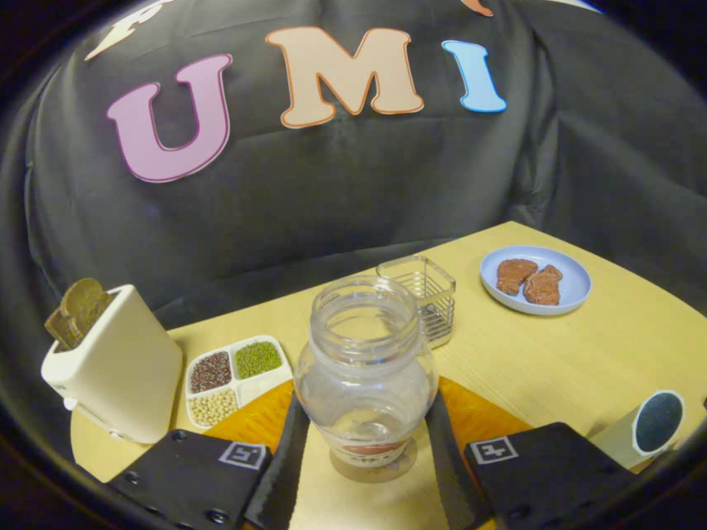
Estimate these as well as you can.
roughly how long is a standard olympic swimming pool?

50 meters

For this image, determine the depth of the point seen at (x=475, y=416).

3 in

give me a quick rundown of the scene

A gripper is at a light wood table in front of a black cloth backdrop with big colored letters on it. A clear jar sits between the fingers, with a white toaster and a sectioned dish of beans or grains to the left. A wire basket is behind the jar, and a blue plate with two brown pieces of food is off to the right.

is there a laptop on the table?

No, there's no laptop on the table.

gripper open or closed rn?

Partly open, around the jar

